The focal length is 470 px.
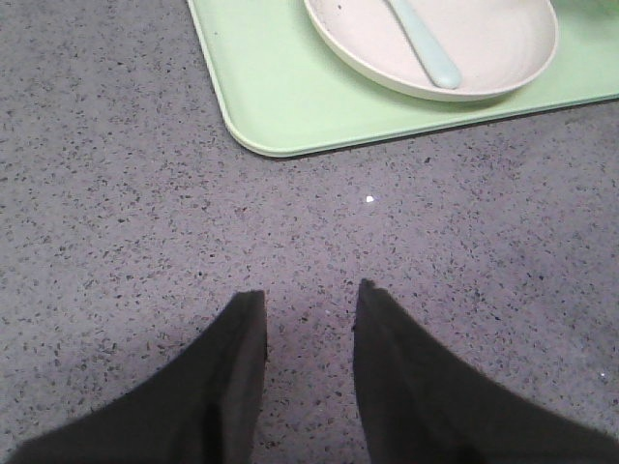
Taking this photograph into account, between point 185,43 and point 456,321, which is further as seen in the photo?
point 185,43

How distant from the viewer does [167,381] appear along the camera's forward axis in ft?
0.247

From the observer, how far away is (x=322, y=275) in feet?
0.870

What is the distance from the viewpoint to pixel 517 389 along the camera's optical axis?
0.820 ft

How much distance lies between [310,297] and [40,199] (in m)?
0.157

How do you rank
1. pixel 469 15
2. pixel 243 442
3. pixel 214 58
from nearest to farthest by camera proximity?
pixel 243 442 → pixel 214 58 → pixel 469 15

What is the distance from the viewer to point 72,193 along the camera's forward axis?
26.6cm

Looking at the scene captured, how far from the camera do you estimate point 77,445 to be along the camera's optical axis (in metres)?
0.058

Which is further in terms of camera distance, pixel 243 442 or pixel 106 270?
pixel 106 270

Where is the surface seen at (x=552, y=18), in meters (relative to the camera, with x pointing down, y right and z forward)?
(-0.146, 0.184, 0.364)

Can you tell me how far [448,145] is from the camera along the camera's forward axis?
1.071 feet

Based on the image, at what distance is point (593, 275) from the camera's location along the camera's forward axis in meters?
0.292

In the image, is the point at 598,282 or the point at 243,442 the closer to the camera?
the point at 243,442

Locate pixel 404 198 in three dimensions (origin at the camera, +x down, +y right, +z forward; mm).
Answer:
(-7, 60, 299)

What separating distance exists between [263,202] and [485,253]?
13.7cm

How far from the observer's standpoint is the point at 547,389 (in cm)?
25.3

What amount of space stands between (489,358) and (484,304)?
0.030m

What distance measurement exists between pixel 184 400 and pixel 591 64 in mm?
428

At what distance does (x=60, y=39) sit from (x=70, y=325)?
19.7 cm

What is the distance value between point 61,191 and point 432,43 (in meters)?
0.270

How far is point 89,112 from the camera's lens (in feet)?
0.964

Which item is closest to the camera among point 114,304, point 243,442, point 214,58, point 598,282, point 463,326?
point 243,442

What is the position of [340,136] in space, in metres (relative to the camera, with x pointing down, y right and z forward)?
(-0.048, 0.020, 0.312)
